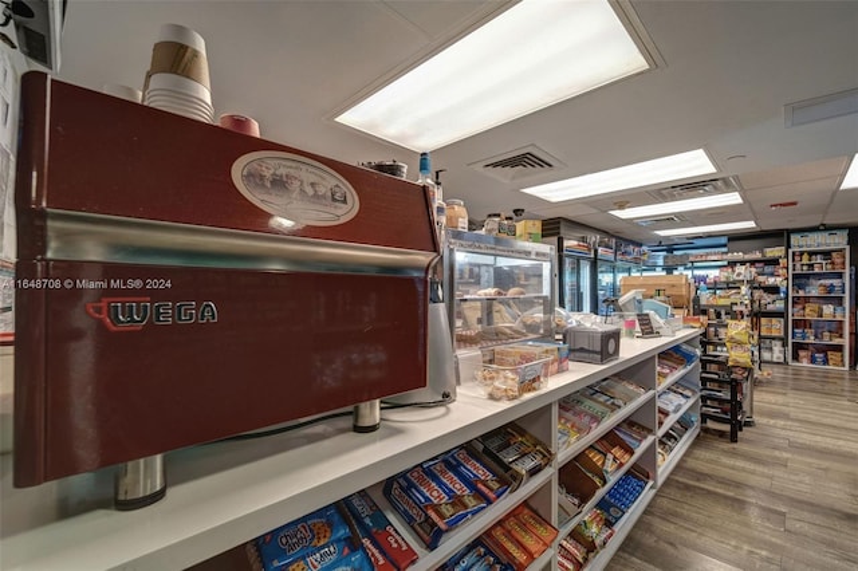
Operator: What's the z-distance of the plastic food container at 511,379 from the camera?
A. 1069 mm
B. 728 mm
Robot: A
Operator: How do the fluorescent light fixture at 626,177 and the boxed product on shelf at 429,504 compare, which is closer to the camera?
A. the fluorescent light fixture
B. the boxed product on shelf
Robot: B
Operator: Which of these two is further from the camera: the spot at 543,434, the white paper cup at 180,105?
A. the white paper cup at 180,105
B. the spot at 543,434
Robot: B
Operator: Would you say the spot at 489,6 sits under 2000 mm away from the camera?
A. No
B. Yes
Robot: B
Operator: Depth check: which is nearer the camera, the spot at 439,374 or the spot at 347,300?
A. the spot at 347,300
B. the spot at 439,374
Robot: A
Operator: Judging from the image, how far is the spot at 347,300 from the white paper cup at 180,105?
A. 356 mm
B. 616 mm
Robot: A
